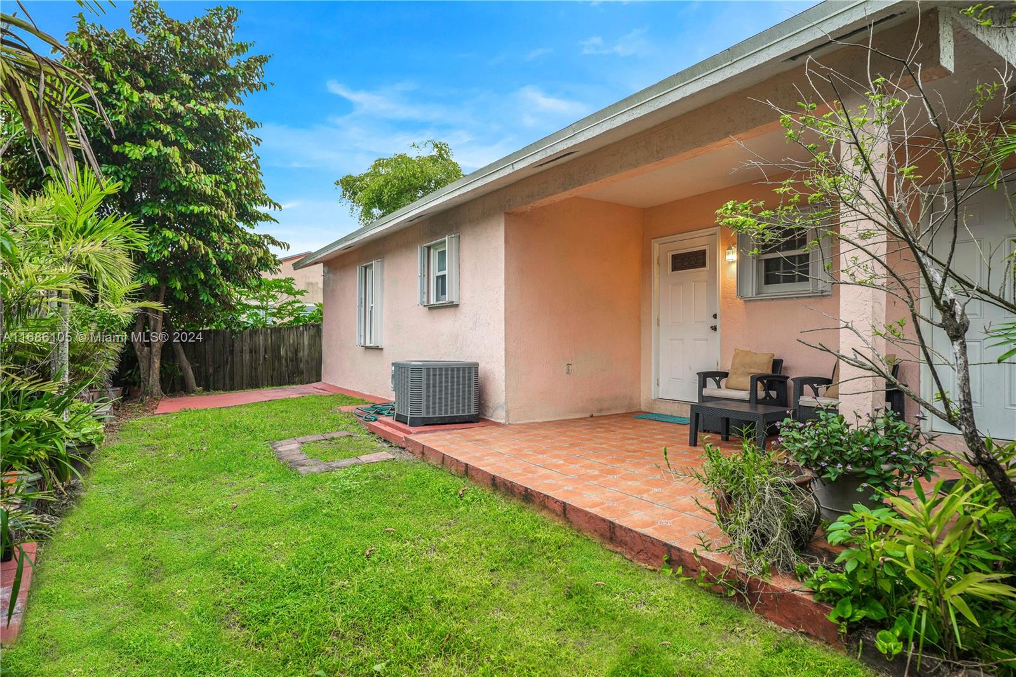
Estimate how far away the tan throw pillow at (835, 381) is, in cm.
452.0
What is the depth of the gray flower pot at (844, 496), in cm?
240.0
